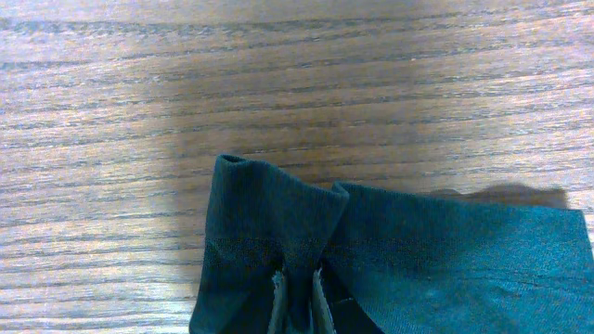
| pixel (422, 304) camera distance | 9.9 cm. |
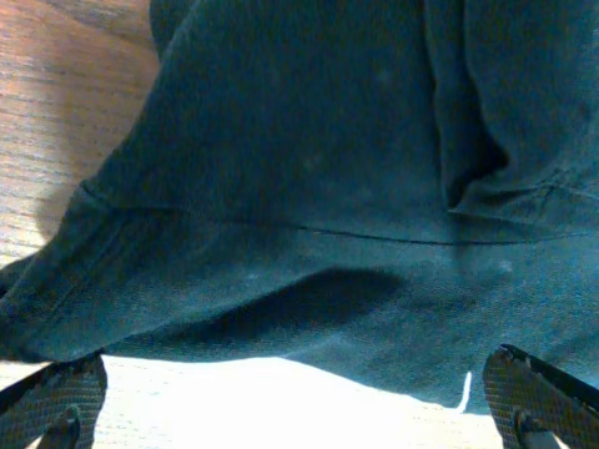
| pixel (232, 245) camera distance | 11.0 cm. |
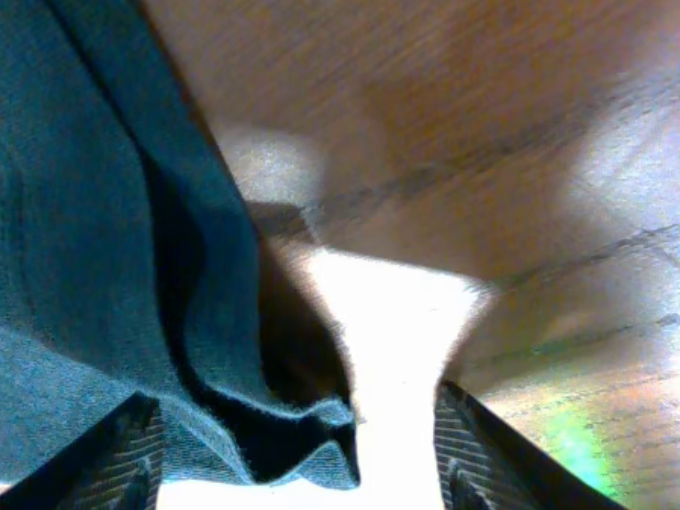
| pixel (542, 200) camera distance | 6.7 cm. |
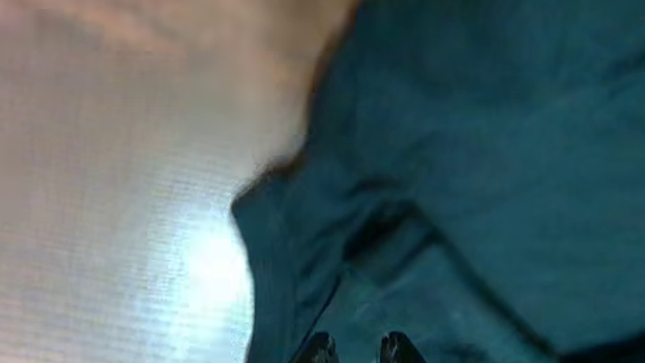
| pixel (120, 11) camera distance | 19.1 cm. |
